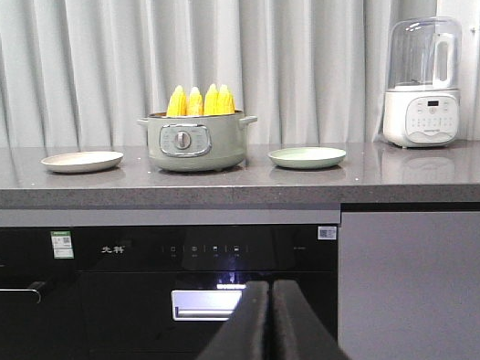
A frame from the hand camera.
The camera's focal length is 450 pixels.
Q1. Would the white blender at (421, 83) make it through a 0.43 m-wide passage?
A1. Yep.

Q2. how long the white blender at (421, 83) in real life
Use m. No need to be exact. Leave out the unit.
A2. 0.36

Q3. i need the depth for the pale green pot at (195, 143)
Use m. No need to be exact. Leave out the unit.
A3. 1.02

